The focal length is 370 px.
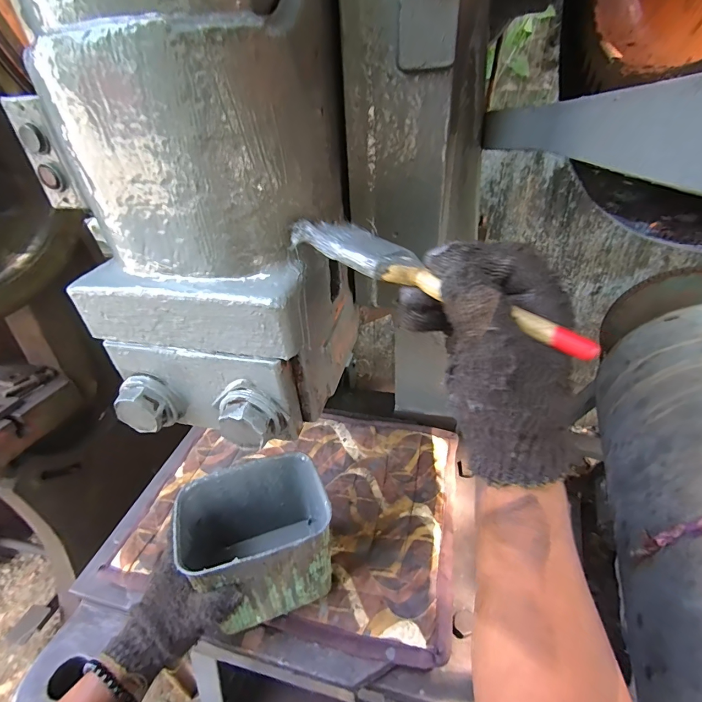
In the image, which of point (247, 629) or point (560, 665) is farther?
point (247, 629)

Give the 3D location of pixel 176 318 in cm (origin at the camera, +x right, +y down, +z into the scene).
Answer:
(-13.0, -2.4, 27.4)

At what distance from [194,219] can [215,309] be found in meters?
0.061

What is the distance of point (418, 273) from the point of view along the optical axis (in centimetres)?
23.3

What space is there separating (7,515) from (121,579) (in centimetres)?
140.4

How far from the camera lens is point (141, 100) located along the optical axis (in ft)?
0.676

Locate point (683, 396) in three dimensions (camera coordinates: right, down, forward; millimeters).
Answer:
(587, 80, 653)

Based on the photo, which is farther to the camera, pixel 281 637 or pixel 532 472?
pixel 281 637

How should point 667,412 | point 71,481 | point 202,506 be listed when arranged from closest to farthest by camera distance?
point 202,506
point 667,412
point 71,481

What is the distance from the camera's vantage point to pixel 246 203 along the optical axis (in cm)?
24.2

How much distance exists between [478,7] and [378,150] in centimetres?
11.8

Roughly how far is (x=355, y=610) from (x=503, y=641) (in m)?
0.282

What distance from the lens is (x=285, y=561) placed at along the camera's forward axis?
0.389 m

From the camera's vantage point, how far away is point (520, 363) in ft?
0.618

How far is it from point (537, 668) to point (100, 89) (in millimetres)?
408

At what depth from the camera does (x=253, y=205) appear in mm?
244

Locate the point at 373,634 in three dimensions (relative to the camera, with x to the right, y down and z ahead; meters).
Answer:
(0.026, 0.334, 0.435)

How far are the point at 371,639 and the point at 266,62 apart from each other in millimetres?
552

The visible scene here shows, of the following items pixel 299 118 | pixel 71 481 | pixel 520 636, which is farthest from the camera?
pixel 71 481

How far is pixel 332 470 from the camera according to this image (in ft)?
2.022

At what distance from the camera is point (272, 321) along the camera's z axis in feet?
0.835

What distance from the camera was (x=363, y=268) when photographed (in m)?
0.236

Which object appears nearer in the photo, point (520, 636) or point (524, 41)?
point (520, 636)
